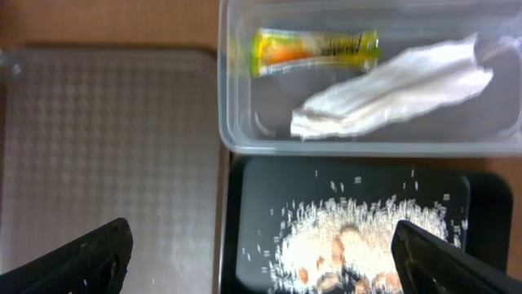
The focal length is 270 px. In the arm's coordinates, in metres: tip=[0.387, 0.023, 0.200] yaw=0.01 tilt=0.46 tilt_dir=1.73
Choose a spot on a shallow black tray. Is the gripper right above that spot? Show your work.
Shallow black tray: pixel (271, 180)
Spot straight below the gripper: (272, 181)
Gap right in the picture ≈ -0.002 m
Gap up in the picture ≈ 0.001 m
Picture right, in the arm's axes = (cos(yaw), sin(yaw)) = (cos(0.01), sin(0.01)) = (1.000, 0.010)
Picture up, in the arm's axes = (-sin(yaw), cos(yaw)) = (-0.010, 1.000)
Move = gap right * picture right + gap up * picture up = -0.002 * (1.000, 0.010) + 0.001 * (-0.010, 1.000) = (-0.002, 0.001) m
Target = tip + move = (0.387, 0.023) + (-0.002, 0.001) = (0.385, 0.024) m
Length of the move = sqrt((-0.002)^2 + 0.001^2) = 0.002 m
Lined up (within 0.02 m)? 0.002 < 0.02, so yes
